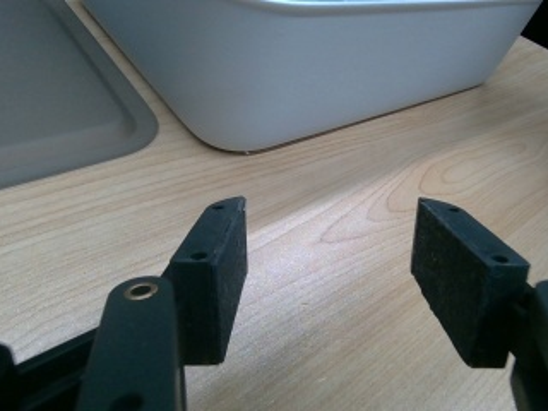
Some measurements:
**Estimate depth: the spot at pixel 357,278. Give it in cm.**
15.6 cm

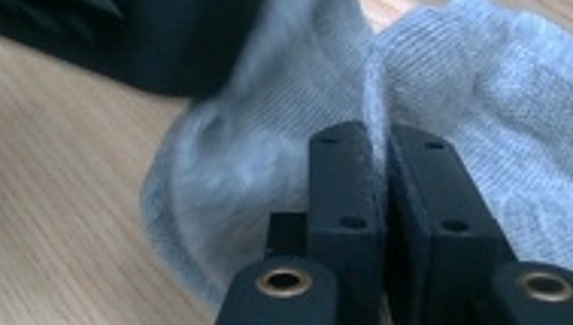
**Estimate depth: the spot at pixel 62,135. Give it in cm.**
17.2 cm

